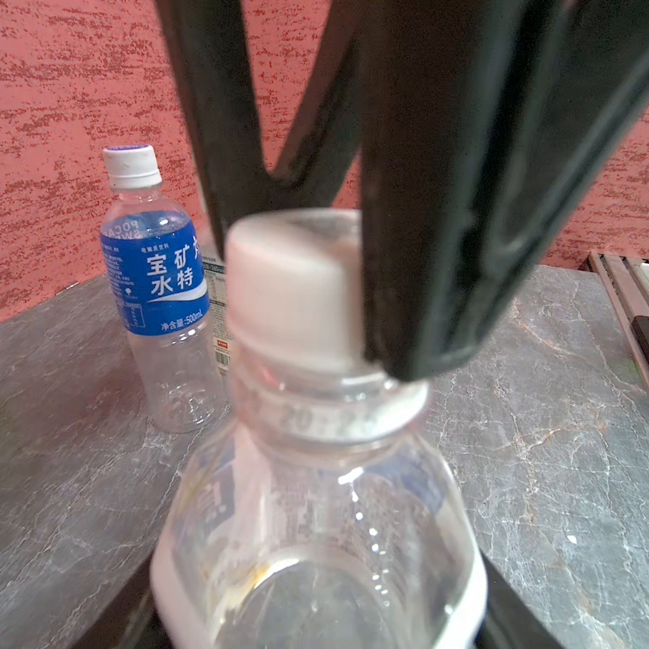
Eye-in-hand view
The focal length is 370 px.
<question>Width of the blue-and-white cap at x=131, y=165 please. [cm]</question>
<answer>3.0 centimetres</answer>
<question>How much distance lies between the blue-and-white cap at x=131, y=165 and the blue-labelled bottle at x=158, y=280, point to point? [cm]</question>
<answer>6.8 centimetres</answer>
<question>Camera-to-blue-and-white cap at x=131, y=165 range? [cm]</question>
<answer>22.6 centimetres</answer>
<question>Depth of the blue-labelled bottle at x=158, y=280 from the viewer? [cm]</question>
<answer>24.5 centimetres</answer>
